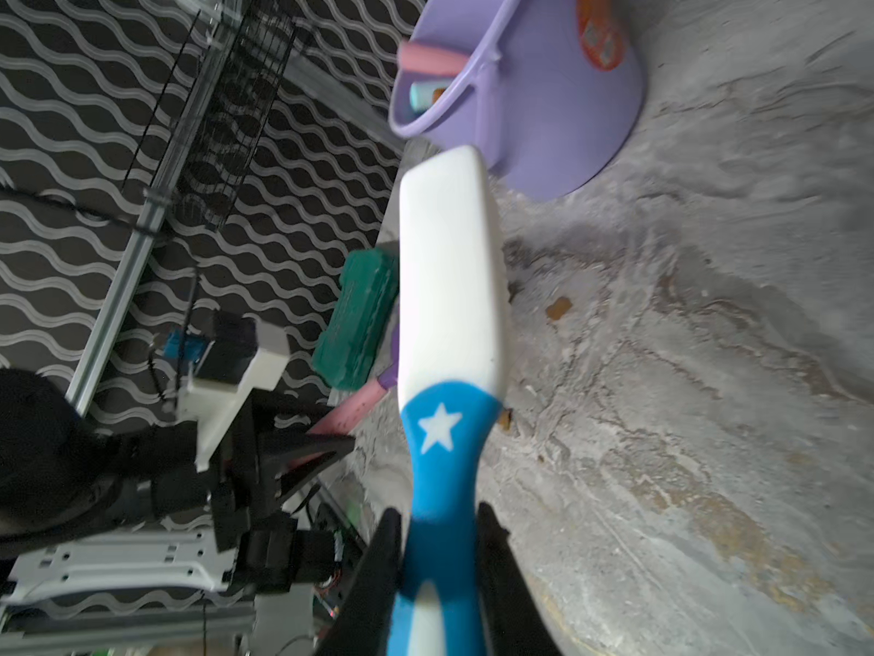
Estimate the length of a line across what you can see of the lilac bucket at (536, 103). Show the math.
True size ≈ 24.8 cm
Edges: (413, 34), (627, 134)
Apparent size = √((627 - 413)² + (134 - 34)²) = 236 px
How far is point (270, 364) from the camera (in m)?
0.227
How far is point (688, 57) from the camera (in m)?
0.328
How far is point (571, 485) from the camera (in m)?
0.296
